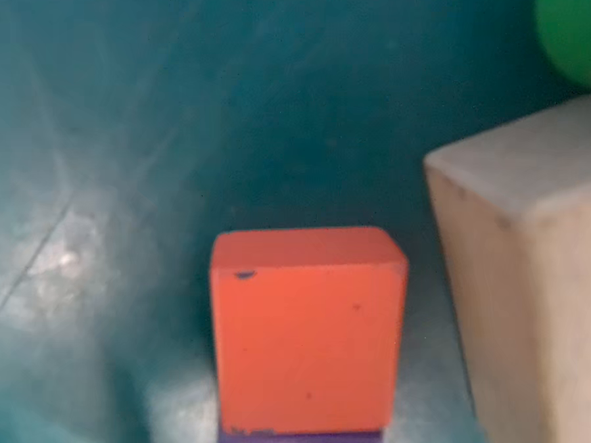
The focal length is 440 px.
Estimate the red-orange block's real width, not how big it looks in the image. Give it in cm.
2.9 cm
